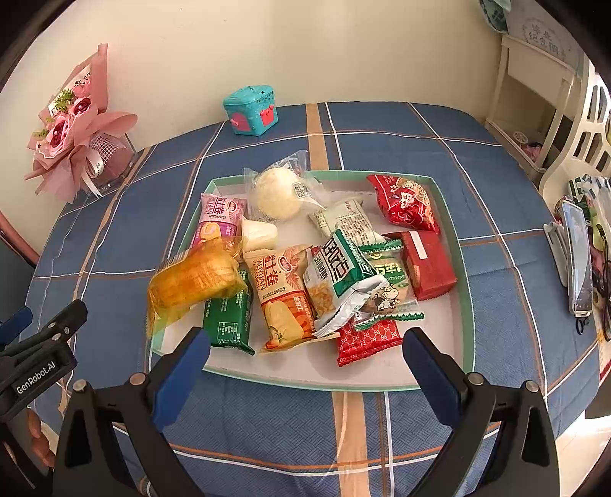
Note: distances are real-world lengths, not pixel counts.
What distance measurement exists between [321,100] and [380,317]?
489mm

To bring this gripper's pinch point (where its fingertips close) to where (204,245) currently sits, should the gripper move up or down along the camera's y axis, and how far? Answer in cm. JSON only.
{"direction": "up", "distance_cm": 5.1}

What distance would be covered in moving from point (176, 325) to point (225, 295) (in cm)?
10.0

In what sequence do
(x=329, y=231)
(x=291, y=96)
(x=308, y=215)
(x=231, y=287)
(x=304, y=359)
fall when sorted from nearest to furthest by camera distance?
1. (x=231, y=287)
2. (x=304, y=359)
3. (x=329, y=231)
4. (x=308, y=215)
5. (x=291, y=96)

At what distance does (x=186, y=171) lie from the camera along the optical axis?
365 millimetres

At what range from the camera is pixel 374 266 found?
0.198m

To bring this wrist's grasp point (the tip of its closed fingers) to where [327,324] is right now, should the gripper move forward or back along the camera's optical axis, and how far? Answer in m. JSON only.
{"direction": "forward", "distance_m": 0.035}

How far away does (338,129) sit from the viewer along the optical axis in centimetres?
36.7

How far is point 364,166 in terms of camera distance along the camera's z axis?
312 millimetres

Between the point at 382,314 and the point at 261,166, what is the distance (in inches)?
10.90

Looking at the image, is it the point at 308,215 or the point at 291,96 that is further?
the point at 291,96

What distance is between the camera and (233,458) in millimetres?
149

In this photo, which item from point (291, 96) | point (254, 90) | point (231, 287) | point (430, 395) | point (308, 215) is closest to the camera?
point (430, 395)

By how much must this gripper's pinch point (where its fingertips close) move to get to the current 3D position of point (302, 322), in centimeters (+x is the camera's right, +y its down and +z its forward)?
(-0.3, 1.0, 4.8)

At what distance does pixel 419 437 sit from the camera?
5.67 inches

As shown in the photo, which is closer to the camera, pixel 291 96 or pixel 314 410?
pixel 314 410

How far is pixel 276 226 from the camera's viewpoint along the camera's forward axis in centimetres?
27.1

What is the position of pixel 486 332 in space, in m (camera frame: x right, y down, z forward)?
(0.187, 0.072, 0.180)

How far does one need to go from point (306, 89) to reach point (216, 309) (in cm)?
48.7

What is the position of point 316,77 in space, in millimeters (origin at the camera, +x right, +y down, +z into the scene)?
(25, -402, 392)

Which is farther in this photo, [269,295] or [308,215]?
[308,215]

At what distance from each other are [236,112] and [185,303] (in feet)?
1.182

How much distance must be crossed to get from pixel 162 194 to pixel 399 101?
55.3cm

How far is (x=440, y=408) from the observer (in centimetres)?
6.3

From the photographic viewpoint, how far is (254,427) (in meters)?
0.165

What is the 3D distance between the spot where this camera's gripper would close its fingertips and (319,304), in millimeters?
46

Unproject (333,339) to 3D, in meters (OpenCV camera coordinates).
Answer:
(0.026, 0.069, 0.201)
